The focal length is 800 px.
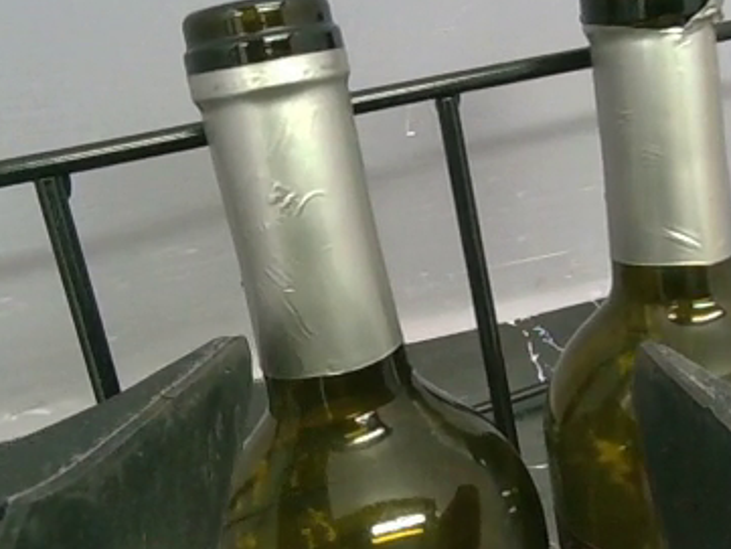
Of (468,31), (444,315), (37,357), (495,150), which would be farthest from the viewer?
(444,315)

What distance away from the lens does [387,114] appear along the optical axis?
268 mm

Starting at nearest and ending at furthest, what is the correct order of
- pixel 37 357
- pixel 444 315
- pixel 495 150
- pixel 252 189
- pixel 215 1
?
1. pixel 252 189
2. pixel 215 1
3. pixel 495 150
4. pixel 37 357
5. pixel 444 315

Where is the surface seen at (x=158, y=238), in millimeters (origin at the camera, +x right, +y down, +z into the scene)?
(-72, -13, 287)

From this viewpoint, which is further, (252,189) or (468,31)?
(468,31)

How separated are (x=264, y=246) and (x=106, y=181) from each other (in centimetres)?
13.4

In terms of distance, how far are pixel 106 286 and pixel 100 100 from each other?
8.7 centimetres

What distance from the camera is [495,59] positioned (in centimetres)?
26.1

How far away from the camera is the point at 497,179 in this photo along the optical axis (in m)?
0.312

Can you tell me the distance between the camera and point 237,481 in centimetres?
15.7

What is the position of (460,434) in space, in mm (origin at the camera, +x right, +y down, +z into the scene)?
(20, 33, 163)

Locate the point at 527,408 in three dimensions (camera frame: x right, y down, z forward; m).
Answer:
(0.075, 0.061, 0.360)

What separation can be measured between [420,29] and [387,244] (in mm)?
104

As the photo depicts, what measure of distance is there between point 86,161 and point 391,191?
0.504 feet

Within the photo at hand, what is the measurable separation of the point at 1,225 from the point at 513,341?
226 millimetres

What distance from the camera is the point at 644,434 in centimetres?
13.9

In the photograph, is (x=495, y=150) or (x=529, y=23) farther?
(x=495, y=150)

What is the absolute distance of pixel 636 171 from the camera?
0.556 feet

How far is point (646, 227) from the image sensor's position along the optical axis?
17.2cm

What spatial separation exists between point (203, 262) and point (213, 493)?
0.189 meters

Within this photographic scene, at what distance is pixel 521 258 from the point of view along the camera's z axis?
35.9 cm

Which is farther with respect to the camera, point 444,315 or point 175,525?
point 444,315

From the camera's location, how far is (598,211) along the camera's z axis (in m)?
0.349
